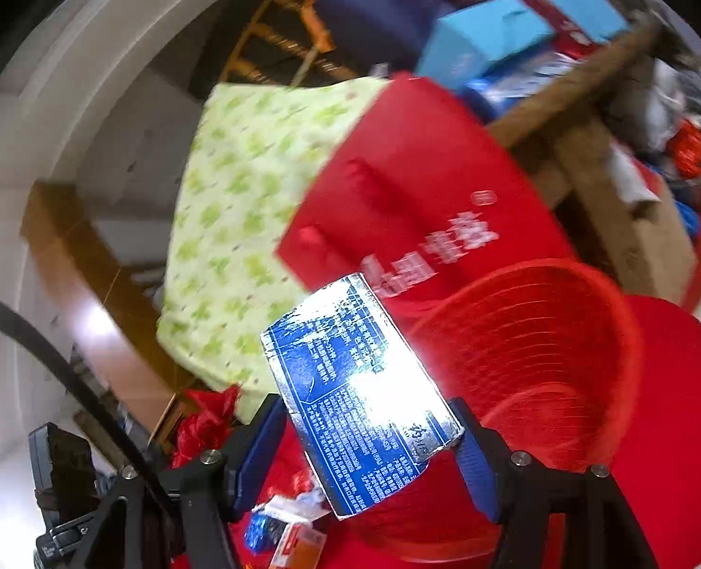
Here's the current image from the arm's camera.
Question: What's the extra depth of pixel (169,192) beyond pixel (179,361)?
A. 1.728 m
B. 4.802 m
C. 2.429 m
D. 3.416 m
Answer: A

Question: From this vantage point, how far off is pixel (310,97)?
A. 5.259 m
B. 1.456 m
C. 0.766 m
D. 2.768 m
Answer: C

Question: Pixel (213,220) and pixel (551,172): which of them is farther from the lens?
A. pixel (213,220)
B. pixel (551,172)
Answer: A

